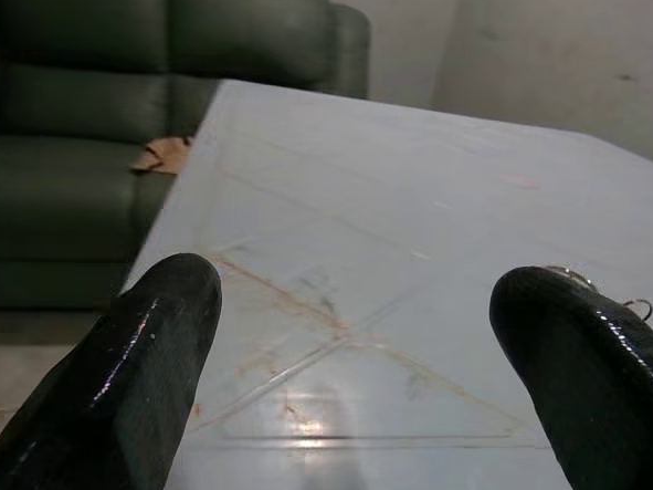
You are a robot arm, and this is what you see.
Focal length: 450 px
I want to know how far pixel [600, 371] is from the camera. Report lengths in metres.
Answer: 0.068 m
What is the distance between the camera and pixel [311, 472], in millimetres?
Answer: 168 mm
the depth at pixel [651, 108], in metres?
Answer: 0.891 m
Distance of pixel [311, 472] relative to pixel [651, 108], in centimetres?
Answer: 104.8 cm
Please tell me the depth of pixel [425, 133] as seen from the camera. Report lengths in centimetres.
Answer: 69.1 cm
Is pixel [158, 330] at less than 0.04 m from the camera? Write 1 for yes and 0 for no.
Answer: 0
